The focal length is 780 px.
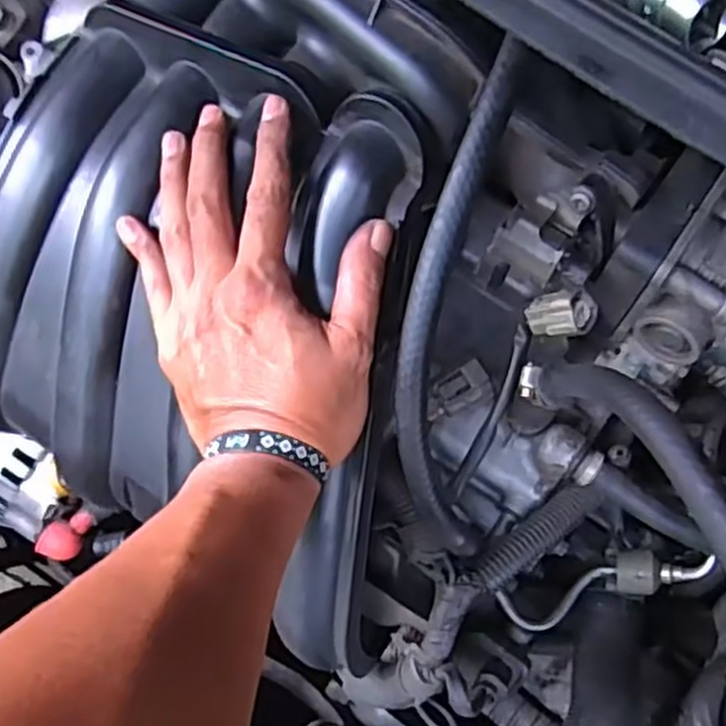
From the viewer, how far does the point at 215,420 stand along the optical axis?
35.7cm

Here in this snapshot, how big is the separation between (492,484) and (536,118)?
0.195m

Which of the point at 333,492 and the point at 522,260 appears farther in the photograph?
the point at 333,492

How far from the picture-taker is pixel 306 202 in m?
0.384

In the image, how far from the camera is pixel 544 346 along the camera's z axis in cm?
42.0

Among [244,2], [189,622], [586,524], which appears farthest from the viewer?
[586,524]

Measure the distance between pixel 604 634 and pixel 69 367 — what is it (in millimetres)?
356

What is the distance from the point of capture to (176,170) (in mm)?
384

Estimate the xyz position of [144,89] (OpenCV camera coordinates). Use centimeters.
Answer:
(-11.0, -13.8, 42.1)

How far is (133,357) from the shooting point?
0.422 meters

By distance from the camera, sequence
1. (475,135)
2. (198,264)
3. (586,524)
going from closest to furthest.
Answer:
1. (475,135)
2. (198,264)
3. (586,524)

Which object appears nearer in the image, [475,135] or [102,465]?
[475,135]

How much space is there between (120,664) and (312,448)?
155 millimetres

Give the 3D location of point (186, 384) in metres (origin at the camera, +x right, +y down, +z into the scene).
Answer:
(-0.080, 0.011, 0.365)

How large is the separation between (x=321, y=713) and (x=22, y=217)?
434 millimetres

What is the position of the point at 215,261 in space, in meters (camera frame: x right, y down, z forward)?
(-0.065, -0.044, 0.361)

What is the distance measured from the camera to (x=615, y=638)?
0.472m

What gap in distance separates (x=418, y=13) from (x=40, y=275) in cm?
23.6

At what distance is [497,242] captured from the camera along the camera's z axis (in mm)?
350

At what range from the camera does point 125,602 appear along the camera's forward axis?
0.738 ft

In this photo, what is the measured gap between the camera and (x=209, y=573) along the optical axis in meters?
0.248

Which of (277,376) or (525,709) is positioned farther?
(525,709)

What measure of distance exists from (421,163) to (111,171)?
6.20 inches
